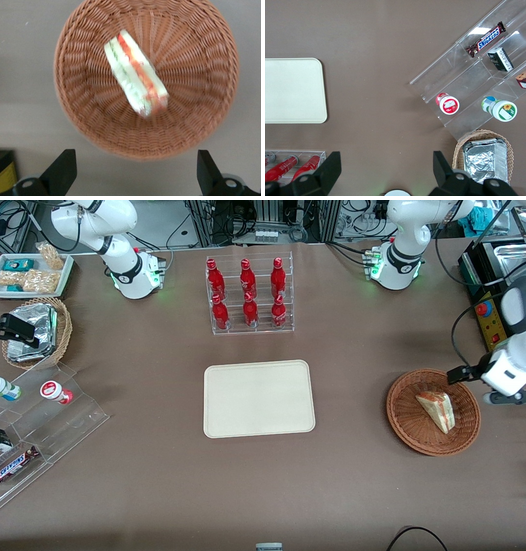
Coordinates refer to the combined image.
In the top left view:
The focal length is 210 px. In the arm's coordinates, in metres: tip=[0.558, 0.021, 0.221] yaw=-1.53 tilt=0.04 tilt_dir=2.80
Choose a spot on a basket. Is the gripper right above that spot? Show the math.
Basket: pixel (205, 47)
Where the gripper would land: (144, 111)
Offset right in the image: about 0.101 m
Offset up in the image: about 0.080 m
Image right, in the arm's axes = (cos(yaw), sin(yaw)) = (cos(-1.53), sin(-1.53)) = (0.041, -0.999)
Image up, in the arm's axes = (-sin(yaw), cos(yaw)) = (0.999, 0.041)
Move = offset right * image right + offset up * image up = 0.101 * (0.041, -0.999) + 0.080 * (0.999, 0.041) = (0.084, -0.098) m
Target = tip + move = (0.558, 0.021) + (0.084, -0.098) = (0.642, -0.077) m
Length of the move = sqrt(0.084^2 + (-0.098)^2) = 0.129 m
Lined up (within 0.02 m)? 0.129 >= 0.02, so no
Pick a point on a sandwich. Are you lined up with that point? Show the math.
Sandwich: pixel (136, 74)
Where the gripper would land: (144, 111)
Offset right in the image: about -0.011 m
Offset up in the image: about 0.045 m
Image right, in the arm's axes = (cos(yaw), sin(yaw)) = (cos(-1.53), sin(-1.53)) = (0.041, -0.999)
Image up, in the arm's axes = (-sin(yaw), cos(yaw)) = (0.999, 0.041)
Move = offset right * image right + offset up * image up = -0.011 * (0.041, -0.999) + 0.045 * (0.999, 0.041) = (0.045, 0.013) m
Target = tip + move = (0.558, 0.021) + (0.045, 0.013) = (0.603, 0.034) m
Length of the move = sqrt(0.045^2 + 0.013^2) = 0.047 m
Lined up (within 0.02 m)? 0.047 >= 0.02, so no
